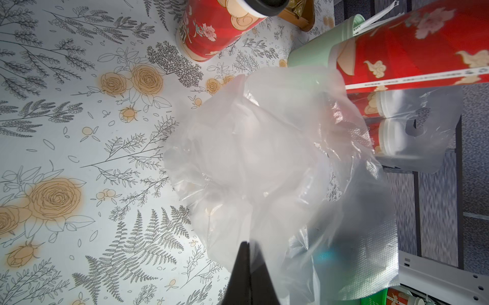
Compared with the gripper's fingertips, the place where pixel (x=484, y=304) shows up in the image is lower.
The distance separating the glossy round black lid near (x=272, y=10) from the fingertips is 197 millimeters.
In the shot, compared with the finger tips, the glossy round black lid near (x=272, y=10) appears higher.
